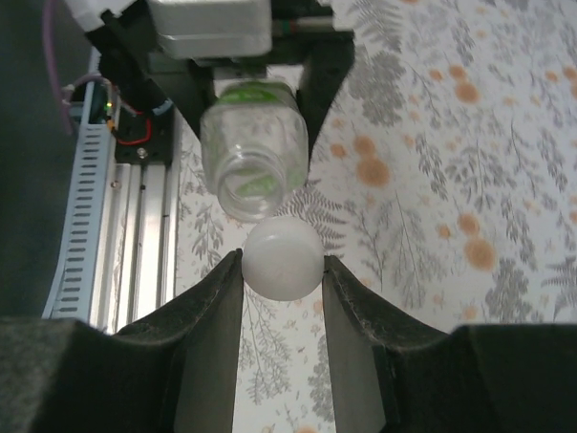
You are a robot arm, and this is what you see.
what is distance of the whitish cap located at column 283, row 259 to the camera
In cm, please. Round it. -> 14 cm
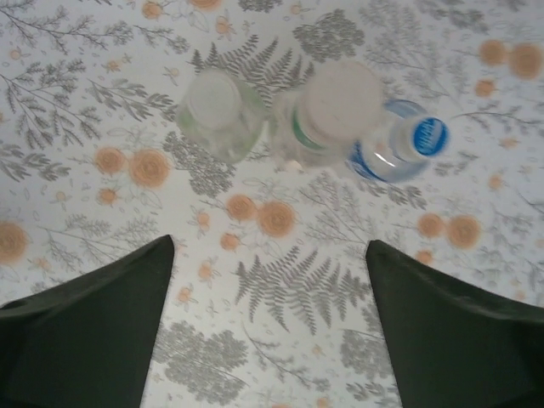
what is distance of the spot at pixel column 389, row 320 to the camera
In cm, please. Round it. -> 12 cm
